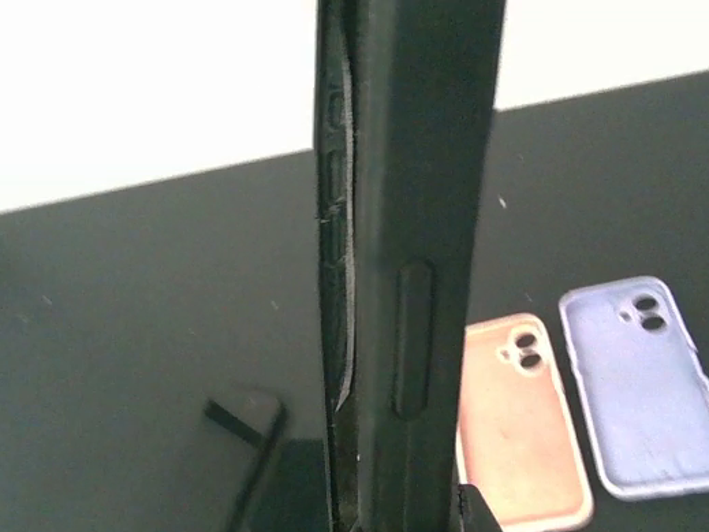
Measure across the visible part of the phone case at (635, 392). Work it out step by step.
Physical size ≈ 7.9 cm
Edge pixels: (582, 405), (704, 376)
Apparent size = √((704 − 582)² + (405 − 376)²) = 125 px
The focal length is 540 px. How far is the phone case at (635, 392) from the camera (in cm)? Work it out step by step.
Depth = focal length × physical size ÷ apparent size = 540 × 7.9 ÷ 125 = 34.1 cm
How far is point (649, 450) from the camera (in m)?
0.32
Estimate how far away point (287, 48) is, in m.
0.53
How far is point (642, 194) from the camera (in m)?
0.44
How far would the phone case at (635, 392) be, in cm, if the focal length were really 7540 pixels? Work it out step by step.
Depth = focal length × physical size ÷ apparent size = 7540 × 7.9 ÷ 125 = 476.5 cm
